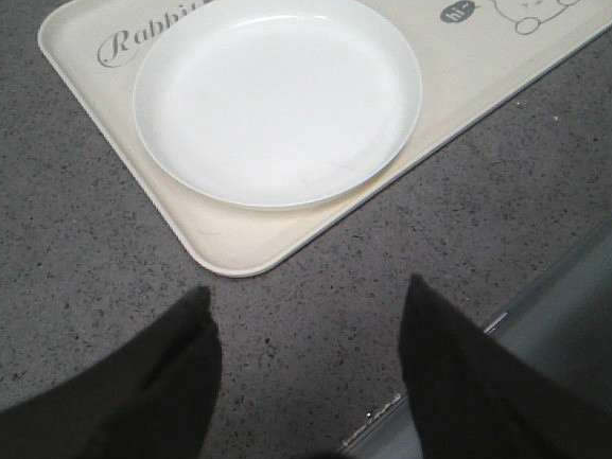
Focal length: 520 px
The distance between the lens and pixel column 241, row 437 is 25.4 cm.
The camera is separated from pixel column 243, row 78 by 35.5 cm.
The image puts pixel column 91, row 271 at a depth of 29.7 cm.
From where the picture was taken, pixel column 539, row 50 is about 36.0 cm away.
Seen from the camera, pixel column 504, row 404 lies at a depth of 7.5 cm.
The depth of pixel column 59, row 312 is 28.7 cm.
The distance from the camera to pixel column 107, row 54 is 37.4 cm.
